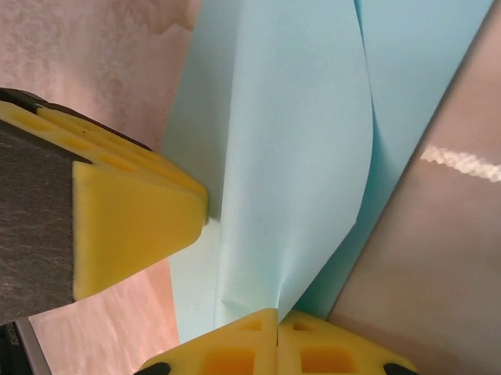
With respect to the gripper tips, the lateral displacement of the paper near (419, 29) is 2.8 cm to the right.
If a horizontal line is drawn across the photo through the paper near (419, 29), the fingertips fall below it.
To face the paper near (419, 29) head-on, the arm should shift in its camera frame up.
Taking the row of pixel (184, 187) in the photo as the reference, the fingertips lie below it.
